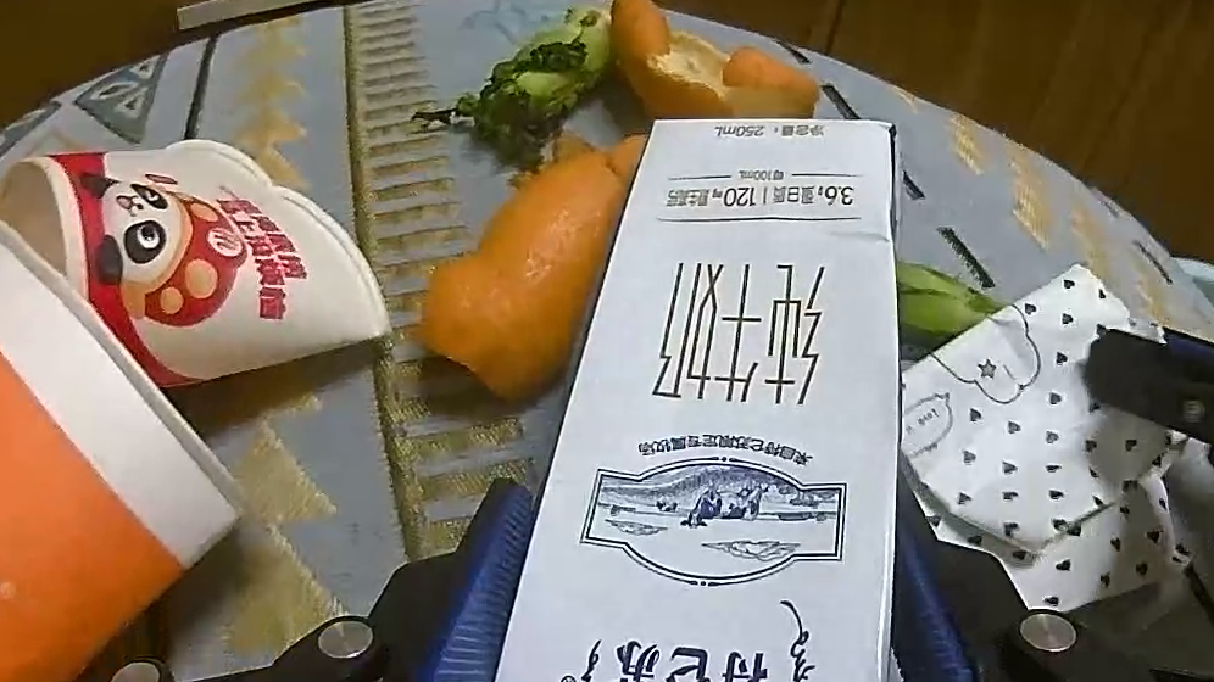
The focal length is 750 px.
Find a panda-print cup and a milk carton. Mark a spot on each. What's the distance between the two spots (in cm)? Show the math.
Panda-print cup: pixel (213, 255), depth: about 12.5 cm
Milk carton: pixel (719, 437), depth: about 11.4 cm
Difference in the image plane: about 10.3 cm
Depth difference = 12.5 - 11.4 = 1.1 cm
Distance = sqrt(difference in the image plane^2 + depth difference^2) = sqrt(10.3^2 + 1.1^2) = 10.4 cm
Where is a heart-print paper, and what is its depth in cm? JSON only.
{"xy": [1030, 437], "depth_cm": 16.5}
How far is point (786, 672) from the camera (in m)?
0.089
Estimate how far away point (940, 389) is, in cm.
17.0
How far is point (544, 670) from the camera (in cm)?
9.2
